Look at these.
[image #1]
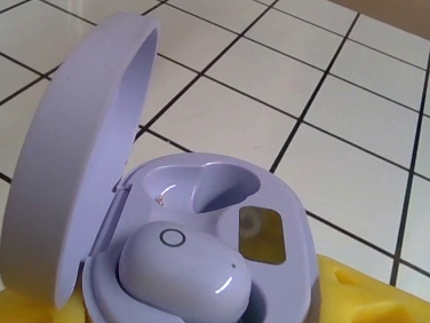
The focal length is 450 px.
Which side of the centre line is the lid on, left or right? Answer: Left
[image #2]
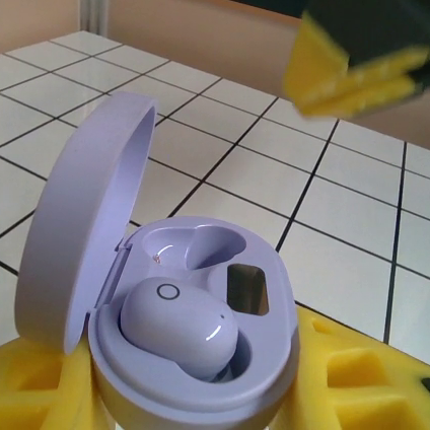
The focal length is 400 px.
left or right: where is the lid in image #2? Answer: Left
